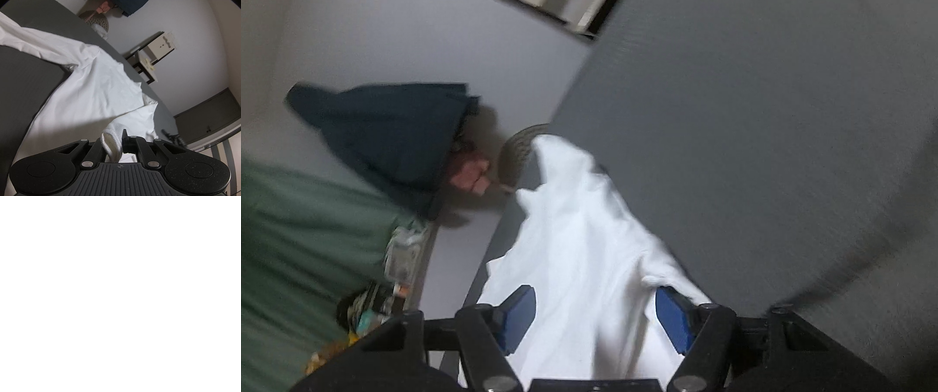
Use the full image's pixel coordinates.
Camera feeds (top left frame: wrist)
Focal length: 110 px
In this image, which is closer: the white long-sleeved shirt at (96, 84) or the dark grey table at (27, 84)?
dark grey table

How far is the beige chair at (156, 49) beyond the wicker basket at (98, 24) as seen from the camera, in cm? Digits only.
32.1

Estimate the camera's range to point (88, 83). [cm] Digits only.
29.7

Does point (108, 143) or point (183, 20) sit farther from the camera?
point (183, 20)

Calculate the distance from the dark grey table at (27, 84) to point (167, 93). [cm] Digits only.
230.7

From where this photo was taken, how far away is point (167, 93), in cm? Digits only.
214.5

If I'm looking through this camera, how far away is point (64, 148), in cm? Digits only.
7.7

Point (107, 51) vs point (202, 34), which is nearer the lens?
point (107, 51)

